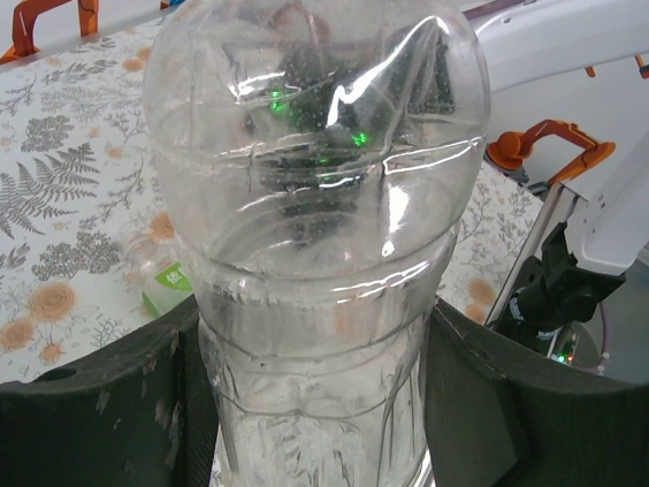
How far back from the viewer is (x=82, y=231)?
49.2cm

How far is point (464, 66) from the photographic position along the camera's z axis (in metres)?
0.32

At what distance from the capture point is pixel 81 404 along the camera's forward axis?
5.9 centimetres

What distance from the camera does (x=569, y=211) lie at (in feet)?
2.50

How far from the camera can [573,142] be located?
0.74 m

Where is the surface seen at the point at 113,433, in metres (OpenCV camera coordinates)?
(-0.032, 0.029, 0.068)

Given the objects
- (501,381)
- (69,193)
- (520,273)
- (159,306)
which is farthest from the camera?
(520,273)

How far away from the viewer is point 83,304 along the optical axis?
448mm

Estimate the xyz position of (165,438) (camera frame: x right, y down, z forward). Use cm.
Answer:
(-3.1, 3.8, 8.9)

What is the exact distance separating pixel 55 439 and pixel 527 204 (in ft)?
2.57

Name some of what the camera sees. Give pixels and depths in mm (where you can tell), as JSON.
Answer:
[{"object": "nearly plain clear bottle", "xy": [315, 187]}, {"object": "bright-green-labelled bottle", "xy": [165, 286], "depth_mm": 425}]

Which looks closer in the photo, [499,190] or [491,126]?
[499,190]

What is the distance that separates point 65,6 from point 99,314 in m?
0.50

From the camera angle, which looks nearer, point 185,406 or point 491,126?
point 185,406

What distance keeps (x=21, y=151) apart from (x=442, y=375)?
1.947ft

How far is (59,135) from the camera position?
0.56m

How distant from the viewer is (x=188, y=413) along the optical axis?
10.2cm

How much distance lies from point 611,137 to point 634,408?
2.646 feet
